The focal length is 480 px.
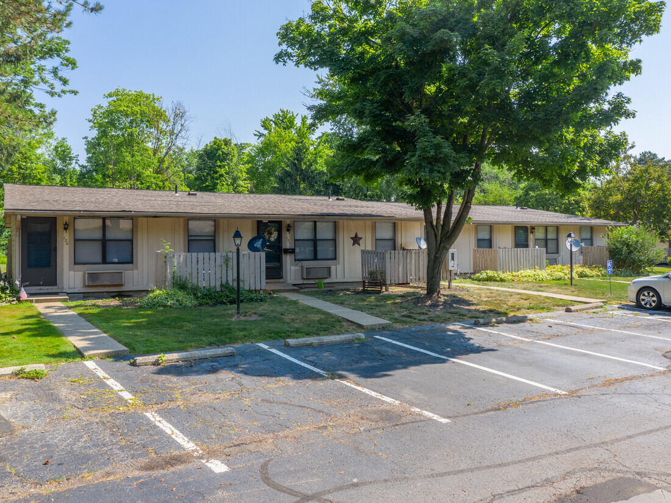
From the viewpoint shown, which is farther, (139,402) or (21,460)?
(139,402)

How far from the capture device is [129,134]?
1533 inches

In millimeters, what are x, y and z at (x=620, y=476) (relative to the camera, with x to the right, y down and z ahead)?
(2404, 1903, 4057)

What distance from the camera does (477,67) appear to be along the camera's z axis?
1129cm

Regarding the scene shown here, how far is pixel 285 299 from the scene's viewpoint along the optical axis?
14.6 meters

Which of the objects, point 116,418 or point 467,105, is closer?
point 116,418

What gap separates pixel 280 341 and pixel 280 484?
5.45m

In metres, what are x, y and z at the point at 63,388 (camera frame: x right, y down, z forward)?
(-3.58, 1.80, 6.20)

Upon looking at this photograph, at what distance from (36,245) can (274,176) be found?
30265 millimetres

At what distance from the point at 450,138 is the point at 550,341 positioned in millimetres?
6280

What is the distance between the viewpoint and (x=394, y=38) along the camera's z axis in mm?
12037

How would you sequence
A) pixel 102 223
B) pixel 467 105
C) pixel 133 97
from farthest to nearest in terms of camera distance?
pixel 133 97 > pixel 102 223 > pixel 467 105

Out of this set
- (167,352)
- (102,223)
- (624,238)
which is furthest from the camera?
(624,238)

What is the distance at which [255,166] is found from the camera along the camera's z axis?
4842cm

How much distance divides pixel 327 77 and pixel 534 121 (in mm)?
7247

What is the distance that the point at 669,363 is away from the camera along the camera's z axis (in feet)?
26.2

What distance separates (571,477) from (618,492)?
0.36 m

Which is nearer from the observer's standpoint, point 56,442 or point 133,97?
point 56,442

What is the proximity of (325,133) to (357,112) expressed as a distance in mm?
33039

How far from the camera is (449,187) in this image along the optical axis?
46.3ft

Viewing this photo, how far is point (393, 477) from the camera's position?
13.2 feet

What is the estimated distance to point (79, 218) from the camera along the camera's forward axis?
1461cm

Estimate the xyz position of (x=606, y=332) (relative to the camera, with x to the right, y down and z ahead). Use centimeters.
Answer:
(604, 180, 1070)
